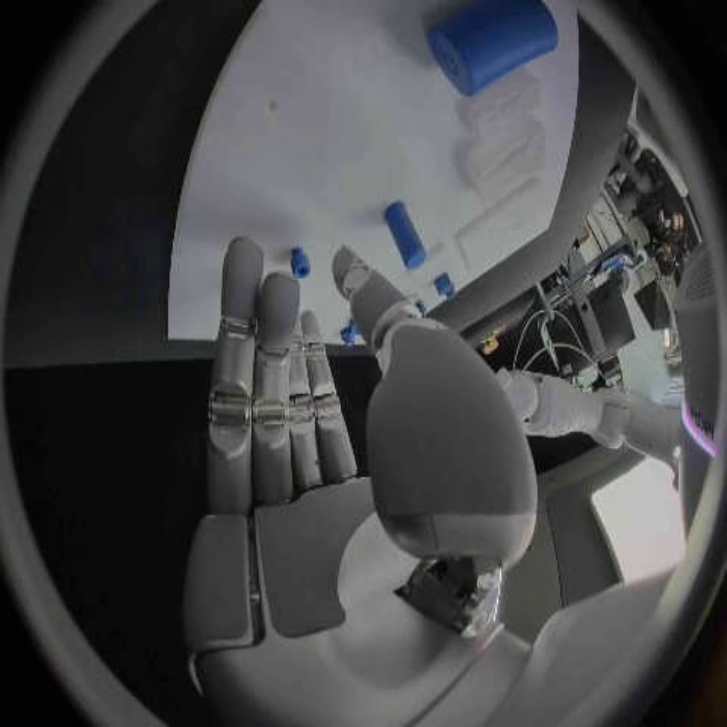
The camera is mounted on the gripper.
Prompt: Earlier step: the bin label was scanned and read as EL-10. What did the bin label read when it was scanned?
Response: EL-10

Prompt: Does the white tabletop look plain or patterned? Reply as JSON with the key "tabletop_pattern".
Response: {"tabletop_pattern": "plain"}

Prompt: Let me know the depth of point x=250, y=173. Use m. A rough figure will do. Just the number.
Response: 0.08

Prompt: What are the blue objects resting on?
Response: They are resting on a white tabletop.

Prompt: From this vantage point, how far off is the point at pixel x=333, y=137? Use m. A rough figure will do. Just the number.
Response: 0.08

Prompt: How far apart, point to point, are the point at pixel x=333, y=137 and point x=305, y=161? Use m. A rough figure will do. Just the number.
Response: 0.02

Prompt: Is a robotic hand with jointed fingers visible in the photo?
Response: Yes, it is.

